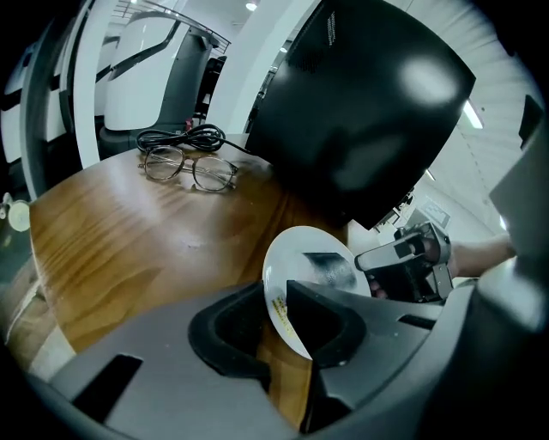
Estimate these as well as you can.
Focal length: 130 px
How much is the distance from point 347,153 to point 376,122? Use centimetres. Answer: 9 cm
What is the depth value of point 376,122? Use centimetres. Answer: 17 cm
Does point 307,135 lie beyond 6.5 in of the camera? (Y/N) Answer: Y
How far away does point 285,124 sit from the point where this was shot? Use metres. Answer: 0.24 m
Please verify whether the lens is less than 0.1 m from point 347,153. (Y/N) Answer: N
